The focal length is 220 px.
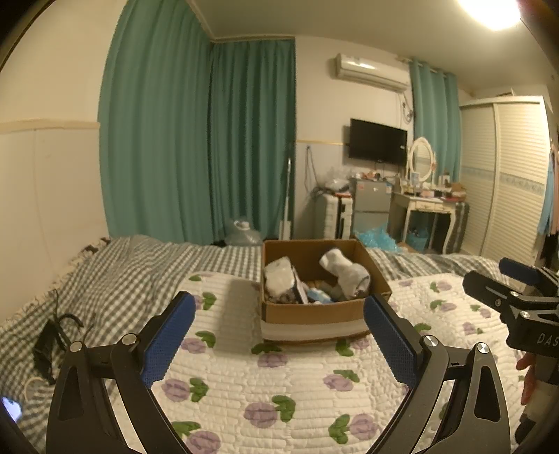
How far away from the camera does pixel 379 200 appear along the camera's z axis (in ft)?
6.20

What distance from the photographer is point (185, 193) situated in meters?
1.60

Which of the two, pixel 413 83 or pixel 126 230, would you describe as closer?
pixel 126 230

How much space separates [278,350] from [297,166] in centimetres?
208.1

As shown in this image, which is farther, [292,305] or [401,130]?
[401,130]

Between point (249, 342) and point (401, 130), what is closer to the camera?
point (249, 342)

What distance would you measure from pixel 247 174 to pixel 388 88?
1970 mm

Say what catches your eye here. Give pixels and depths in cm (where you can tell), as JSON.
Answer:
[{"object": "ceiling lamp", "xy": [494, 12]}, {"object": "floral quilt", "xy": [280, 377], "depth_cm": 28.0}, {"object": "cardboard box", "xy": [314, 314], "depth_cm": 30.4}]

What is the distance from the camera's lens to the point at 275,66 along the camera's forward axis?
72.28 inches

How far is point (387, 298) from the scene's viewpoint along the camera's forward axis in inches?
12.42

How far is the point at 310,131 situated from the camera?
6.789ft

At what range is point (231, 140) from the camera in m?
2.11

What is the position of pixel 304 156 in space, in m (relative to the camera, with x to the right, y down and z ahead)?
(0.287, -0.821, 2.154)

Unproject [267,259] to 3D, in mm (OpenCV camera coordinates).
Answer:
(-22, 55, 470)

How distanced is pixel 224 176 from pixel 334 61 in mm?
1836

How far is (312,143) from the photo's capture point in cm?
210.4

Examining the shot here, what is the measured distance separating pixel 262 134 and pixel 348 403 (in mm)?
2291

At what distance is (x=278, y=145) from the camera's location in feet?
7.07
